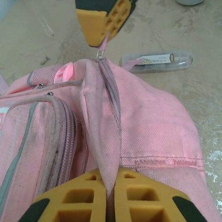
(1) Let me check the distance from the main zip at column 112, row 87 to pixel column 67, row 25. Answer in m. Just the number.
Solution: 0.473
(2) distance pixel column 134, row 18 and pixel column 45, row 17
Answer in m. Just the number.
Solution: 0.290
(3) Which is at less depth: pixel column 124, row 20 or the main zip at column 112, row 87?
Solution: main zip at column 112, row 87
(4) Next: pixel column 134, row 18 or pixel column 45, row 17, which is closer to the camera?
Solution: pixel column 134, row 18
